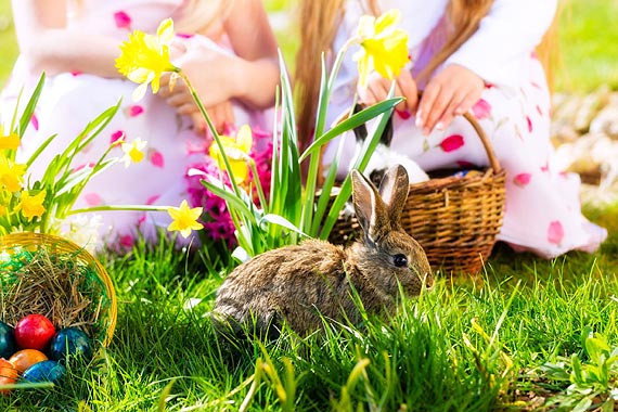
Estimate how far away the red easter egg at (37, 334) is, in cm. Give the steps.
Endpoints: (14, 332), (55, 332)
True span ≈ 9.2 cm
Apparent span = 55 − 14 = 41 px
Focal length ≈ 910 px
Distance = focal length × true span ÷ apparent span = 910 × 9.2 ÷ 41 = 204.2 cm
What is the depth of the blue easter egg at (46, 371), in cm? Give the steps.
Endpoints: (24, 371), (64, 373)
True span ≈ 8.5 cm
Apparent span = √((64 − 24)² + (373 − 371)²) = 40 px
Distance = focal length × true span ÷ apparent span = 910 × 8.5 ÷ 40 = 193.4 cm
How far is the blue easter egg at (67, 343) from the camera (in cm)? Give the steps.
Endpoints: (49, 345), (91, 345)
True span ≈ 9.2 cm
Apparent span = 91 − 49 = 42 px
Distance = focal length × true span ÷ apparent span = 910 × 9.2 ÷ 42 = 199.3 cm
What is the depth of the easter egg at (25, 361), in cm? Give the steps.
Endpoints: (13, 367), (41, 352)
True span ≈ 6.9 cm
Apparent span = √((41 − 13)² + (367 − 352)²) = 32 px
Distance = focal length × true span ÷ apparent span = 910 × 6.9 ÷ 32 = 196.2 cm
